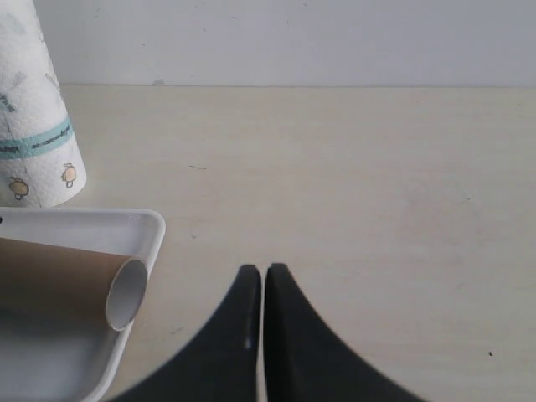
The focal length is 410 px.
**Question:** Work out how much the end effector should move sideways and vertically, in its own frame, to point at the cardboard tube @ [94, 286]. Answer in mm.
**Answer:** 107 millimetres to the left; 81 millimetres down

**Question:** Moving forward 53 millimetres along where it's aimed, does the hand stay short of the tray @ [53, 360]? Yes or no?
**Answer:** yes

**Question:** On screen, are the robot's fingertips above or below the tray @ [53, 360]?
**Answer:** above

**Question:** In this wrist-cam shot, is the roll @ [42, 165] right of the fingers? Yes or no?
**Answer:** no

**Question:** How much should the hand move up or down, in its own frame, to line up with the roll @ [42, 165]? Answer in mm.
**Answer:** 50 millimetres down

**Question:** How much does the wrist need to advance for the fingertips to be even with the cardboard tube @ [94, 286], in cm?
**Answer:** ~12.4 centimetres

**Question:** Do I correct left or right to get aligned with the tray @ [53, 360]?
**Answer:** left

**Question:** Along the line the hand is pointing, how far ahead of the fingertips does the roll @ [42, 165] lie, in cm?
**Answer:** ~27.9 centimetres

